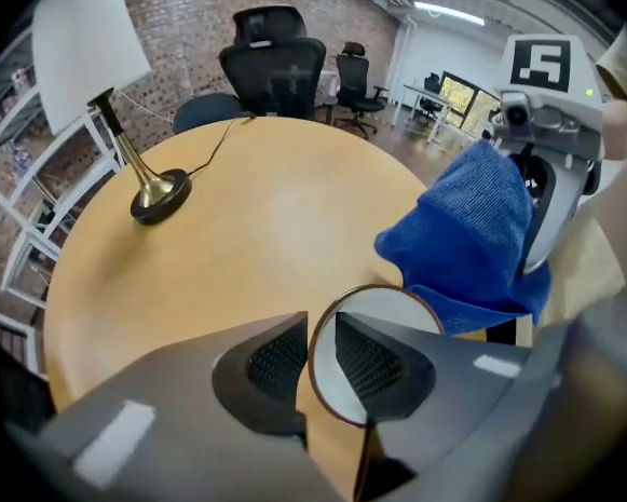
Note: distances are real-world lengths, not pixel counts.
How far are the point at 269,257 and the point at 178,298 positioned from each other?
12.6 centimetres

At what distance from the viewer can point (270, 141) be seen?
33.7cm

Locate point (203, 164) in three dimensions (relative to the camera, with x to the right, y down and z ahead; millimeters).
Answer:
(-243, -184, 290)

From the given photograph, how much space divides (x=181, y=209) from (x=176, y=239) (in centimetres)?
6.0

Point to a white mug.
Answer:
(384,311)

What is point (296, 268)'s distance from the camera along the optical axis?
19.5 cm

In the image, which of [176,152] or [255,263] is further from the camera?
[176,152]

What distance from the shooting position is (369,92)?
165.7 centimetres

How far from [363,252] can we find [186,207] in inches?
11.48

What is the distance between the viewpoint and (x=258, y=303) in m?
0.17

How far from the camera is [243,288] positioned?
0.18 meters

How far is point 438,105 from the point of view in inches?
79.79

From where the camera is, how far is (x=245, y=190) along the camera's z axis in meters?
0.25

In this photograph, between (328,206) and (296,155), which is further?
(296,155)

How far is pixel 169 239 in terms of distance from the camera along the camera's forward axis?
0.20 m

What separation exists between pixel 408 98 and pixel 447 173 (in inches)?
195.48

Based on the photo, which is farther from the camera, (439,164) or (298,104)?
(439,164)

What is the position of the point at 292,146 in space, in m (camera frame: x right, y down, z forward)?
(-0.049, -0.239, 0.329)
